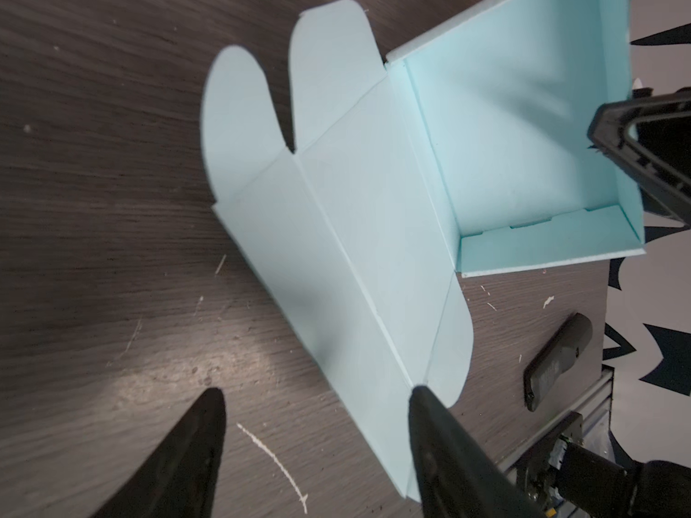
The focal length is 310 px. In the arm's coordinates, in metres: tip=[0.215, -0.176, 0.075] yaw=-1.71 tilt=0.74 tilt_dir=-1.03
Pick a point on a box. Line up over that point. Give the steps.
Box: at (362, 234)
Going straight down, the gripper lands at: (230, 340)
Error right in the image ≈ 0.056 m
Error up in the image ≈ 0.047 m
Image right, in the arm's axes = (cos(yaw), sin(yaw)) = (cos(-1.71), sin(-1.71)) = (-0.139, -0.990)
Image up, in the arm's axes = (-sin(yaw), cos(yaw)) = (0.990, -0.139)
Move = error right × image right + error up × image up = 0.056 × (-0.139, -0.990) + 0.047 × (0.990, -0.139) = (0.039, -0.062) m
New position = tip + move = (0.215, -0.176) + (0.039, -0.062) = (0.254, -0.238) m
Distance to move = √(0.039² + (-0.062)²) = 0.073 m
Lined up before moving (within 0.02 m)? 0.073 ≥ 0.02, so no
